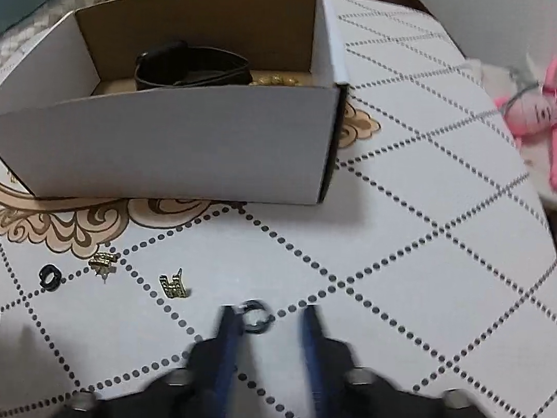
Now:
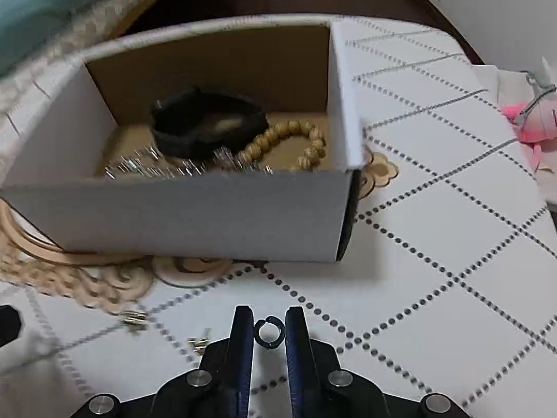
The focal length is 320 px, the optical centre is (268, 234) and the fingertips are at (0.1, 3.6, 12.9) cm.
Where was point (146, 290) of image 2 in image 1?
[118, 232]
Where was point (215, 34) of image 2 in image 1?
out of view
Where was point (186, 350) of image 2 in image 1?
[157, 291]
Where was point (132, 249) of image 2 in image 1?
[107, 192]
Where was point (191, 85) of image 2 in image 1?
[178, 39]
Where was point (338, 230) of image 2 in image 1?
[321, 159]
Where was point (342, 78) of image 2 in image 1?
[329, 26]
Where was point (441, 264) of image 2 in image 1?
[425, 214]
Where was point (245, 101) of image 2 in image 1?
[231, 54]
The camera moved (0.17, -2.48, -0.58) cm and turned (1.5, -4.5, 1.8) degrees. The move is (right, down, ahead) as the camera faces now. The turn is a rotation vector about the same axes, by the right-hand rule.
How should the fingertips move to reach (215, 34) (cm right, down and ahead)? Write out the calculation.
Same point in image 1: out of view, so can't triangulate
Estimated depth ≈ 16.4 cm
Right of the camera ≈ -3.2 cm
Down from the camera ≈ -12.1 cm
Offset = (right, down, depth) - fingertips = (-3.2, -12.1, 16.4) - (0.1, 3.6, 12.9) = (-3.3, -15.7, 3.5) cm
Between the fingers? no
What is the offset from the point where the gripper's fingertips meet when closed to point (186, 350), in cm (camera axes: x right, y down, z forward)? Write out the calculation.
Same point in image 1: (157, 291)
Lens distortion: too large to triangulate
Estimated depth ≈ 14.3 cm
Right of the camera ≈ -3.9 cm
Down from the camera ≈ 5.5 cm
Offset = (right, down, depth) - fingertips = (-3.9, 5.5, 14.3) - (0.1, 3.6, 12.9) = (-4.0, 1.9, 1.4) cm
Between the fingers? no
